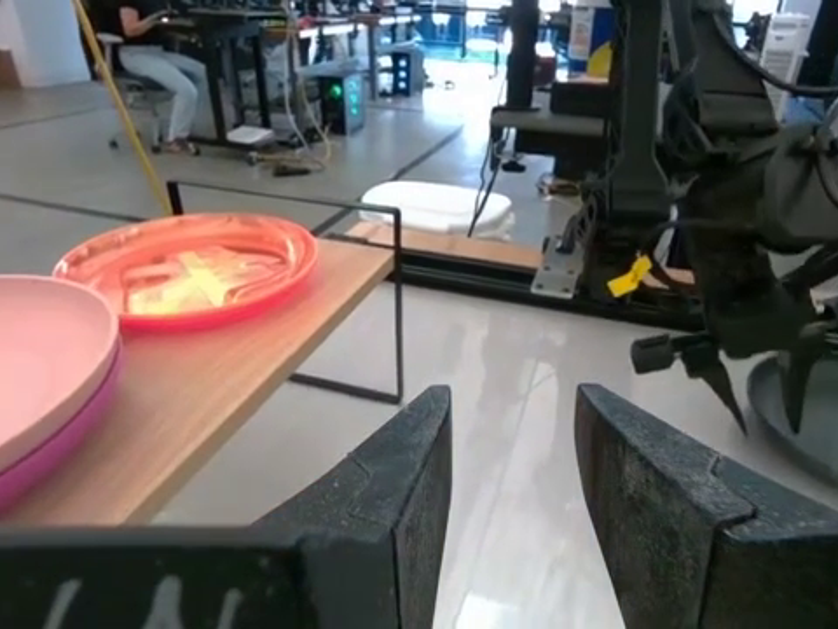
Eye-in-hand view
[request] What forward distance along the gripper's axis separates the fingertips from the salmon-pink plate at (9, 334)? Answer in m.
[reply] 0.195 m.
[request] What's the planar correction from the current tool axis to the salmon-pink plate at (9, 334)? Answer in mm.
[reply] 267 mm left, 60 mm down.
